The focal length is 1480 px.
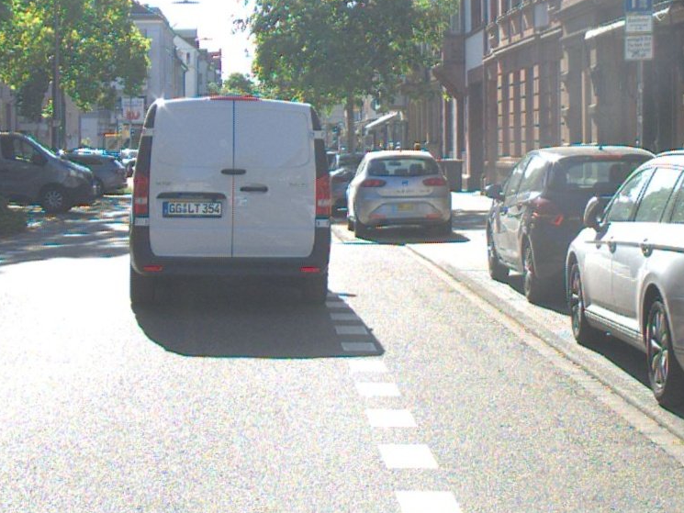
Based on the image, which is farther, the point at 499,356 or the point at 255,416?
the point at 499,356

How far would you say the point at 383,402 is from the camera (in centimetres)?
880

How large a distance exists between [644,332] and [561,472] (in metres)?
2.76

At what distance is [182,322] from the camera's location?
12.6 metres

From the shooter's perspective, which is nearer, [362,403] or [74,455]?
[74,455]

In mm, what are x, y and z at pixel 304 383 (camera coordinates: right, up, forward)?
(-240, -758, 9489)

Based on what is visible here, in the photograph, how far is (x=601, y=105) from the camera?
30.8 metres

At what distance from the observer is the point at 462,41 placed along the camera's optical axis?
169 feet

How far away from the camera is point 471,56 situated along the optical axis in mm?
50124

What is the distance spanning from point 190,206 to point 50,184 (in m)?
25.2

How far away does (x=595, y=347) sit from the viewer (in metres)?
11.3

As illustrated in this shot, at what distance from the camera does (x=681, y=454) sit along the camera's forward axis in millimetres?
7760

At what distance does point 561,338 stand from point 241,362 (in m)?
2.89

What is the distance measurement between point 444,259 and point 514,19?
21788mm

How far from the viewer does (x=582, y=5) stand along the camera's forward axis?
31.3m

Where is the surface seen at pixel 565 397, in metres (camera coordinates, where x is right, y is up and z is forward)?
(1.37, -0.82, 9.14)

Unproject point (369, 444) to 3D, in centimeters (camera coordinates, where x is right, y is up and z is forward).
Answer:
(14, -92, 775)

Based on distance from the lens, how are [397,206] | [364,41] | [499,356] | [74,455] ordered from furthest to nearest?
1. [364,41]
2. [397,206]
3. [499,356]
4. [74,455]

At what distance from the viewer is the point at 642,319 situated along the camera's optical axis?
9606 millimetres

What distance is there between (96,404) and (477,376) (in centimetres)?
259

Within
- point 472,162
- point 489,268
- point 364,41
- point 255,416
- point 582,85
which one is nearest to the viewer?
point 255,416

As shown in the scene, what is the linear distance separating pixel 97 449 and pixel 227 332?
4.53m

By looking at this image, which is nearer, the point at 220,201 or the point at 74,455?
the point at 74,455
